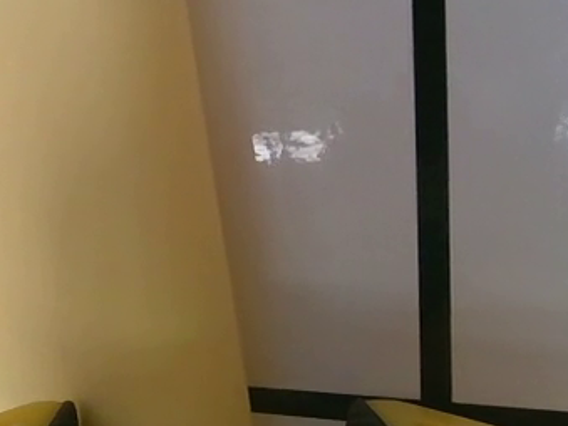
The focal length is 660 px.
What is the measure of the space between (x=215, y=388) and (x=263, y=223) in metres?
0.025

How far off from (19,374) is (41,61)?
5.1 cm

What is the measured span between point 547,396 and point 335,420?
0.027m

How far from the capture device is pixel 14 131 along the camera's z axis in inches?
3.71

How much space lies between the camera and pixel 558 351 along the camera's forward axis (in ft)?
0.288

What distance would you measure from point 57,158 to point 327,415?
53mm

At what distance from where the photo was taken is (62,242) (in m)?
0.096

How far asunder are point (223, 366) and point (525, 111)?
5.2cm

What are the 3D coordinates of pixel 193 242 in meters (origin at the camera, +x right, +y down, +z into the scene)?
(-0.013, 0.004, 0.093)

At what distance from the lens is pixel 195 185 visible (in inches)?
3.60

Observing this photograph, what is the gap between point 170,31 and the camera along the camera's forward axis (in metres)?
0.087

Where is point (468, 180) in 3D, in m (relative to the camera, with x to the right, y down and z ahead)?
(0.023, -0.004, 0.086)

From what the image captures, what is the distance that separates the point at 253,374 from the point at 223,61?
4.5 cm

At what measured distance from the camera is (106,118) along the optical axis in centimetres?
9.0

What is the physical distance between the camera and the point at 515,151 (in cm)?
8.4

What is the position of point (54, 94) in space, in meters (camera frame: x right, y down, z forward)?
(-0.033, -0.017, 0.091)

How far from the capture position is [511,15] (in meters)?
0.081

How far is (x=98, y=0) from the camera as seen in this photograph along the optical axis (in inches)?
3.42
